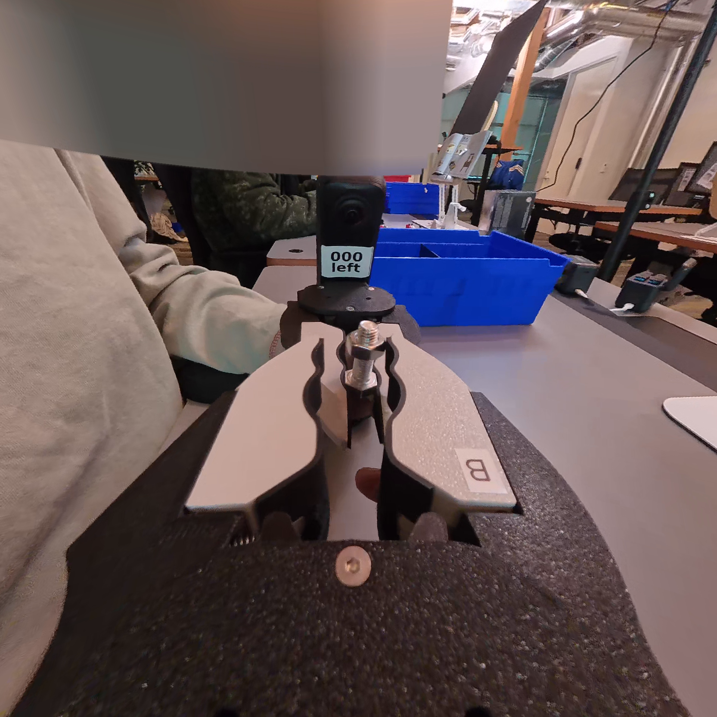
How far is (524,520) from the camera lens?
61 mm

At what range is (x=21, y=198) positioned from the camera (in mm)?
179

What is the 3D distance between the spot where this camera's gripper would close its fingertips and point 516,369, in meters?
0.287

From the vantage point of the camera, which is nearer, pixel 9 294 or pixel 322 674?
pixel 322 674

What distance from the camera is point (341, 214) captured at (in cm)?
19.9

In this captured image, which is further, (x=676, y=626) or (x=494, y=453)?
(x=676, y=626)

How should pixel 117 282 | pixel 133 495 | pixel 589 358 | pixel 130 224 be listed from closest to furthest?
pixel 133 495 < pixel 117 282 < pixel 130 224 < pixel 589 358

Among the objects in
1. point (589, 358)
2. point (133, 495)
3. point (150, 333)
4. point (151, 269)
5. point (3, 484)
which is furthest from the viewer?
point (589, 358)

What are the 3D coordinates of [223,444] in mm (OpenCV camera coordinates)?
(-34, 22, 76)

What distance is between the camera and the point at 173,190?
0.805 meters

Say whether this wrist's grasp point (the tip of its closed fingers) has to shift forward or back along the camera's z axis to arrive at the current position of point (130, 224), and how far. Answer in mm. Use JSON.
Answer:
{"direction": "forward", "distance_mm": 153}

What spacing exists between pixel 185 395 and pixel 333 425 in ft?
0.709

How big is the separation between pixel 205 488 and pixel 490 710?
2.33 inches

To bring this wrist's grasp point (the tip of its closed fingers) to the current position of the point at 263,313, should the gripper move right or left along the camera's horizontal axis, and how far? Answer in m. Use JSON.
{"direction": "left", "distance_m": 0.090}

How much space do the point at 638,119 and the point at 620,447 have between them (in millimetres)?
6714

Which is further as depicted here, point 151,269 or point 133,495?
point 151,269

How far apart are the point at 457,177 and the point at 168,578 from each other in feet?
3.859

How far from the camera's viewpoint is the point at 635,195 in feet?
2.100

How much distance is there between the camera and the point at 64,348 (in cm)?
18.3

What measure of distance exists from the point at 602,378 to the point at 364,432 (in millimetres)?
295

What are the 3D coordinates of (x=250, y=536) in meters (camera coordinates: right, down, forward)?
(-0.024, 0.039, 0.065)

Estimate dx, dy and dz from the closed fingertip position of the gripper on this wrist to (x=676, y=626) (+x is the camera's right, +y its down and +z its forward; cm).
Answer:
(16.8, 14.9, 1.3)

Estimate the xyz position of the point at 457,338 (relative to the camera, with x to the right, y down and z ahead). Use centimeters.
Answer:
(13.7, -2.8, 41.7)

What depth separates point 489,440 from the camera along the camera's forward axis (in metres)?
0.078

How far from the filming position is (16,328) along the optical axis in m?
0.162

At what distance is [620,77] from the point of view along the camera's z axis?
4175 millimetres

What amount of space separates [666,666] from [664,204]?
3496mm
